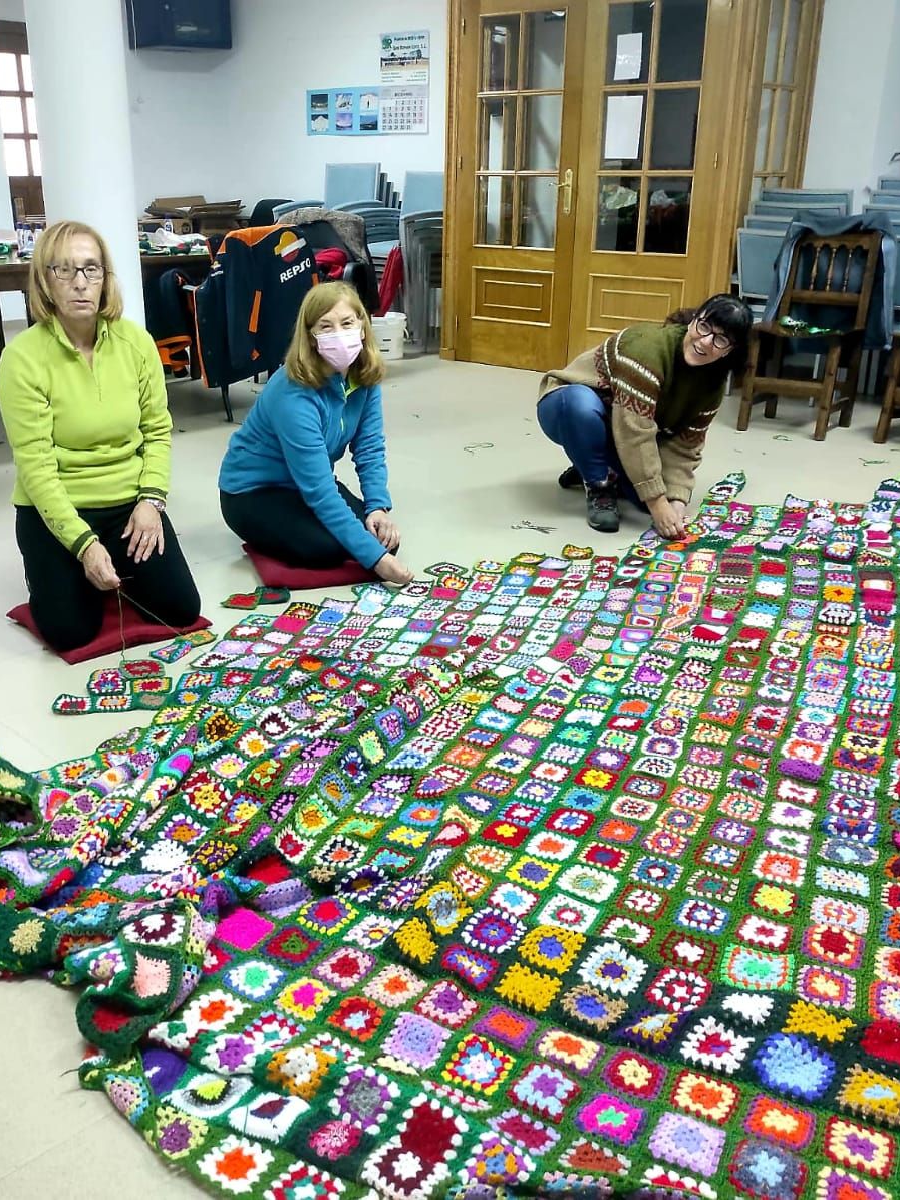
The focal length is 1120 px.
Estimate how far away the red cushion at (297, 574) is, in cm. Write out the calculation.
Endpoints: (249, 560), (375, 578)
Physical span: about 35.3 cm
Apparent span = sqrt((375 - 249)^2 + (578 - 560)^2) = 127 px
Depth = focal length * physical span / apparent span = 1120 * 35.3 / 127 = 311.3 cm
